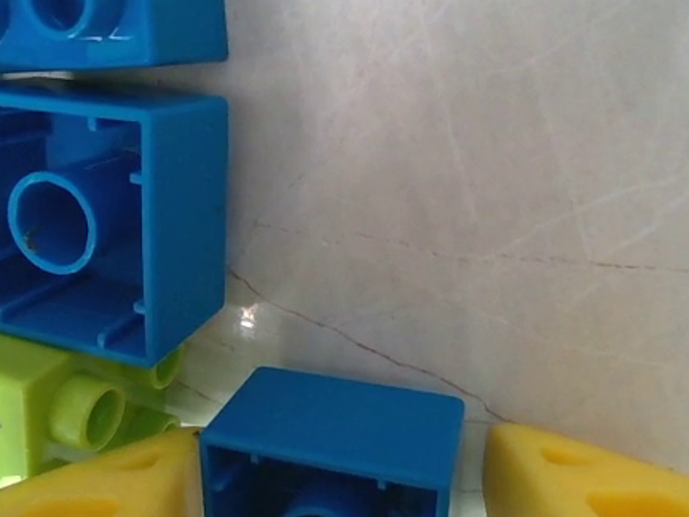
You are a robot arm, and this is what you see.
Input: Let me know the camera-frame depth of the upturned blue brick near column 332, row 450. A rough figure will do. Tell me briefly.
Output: Maybe 80 mm.
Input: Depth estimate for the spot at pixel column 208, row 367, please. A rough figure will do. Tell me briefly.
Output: Around 105 mm.
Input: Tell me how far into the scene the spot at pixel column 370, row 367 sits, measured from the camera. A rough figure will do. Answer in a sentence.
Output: It's 96 mm away.
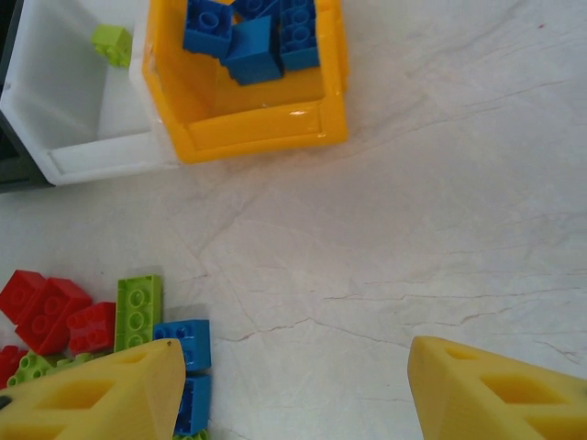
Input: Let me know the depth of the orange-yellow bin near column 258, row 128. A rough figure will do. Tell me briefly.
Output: Maybe 235 mm.
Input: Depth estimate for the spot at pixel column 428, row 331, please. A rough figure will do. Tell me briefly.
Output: Around 212 mm.
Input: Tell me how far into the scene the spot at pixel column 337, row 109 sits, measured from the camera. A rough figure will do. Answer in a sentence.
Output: It's 217 mm away.
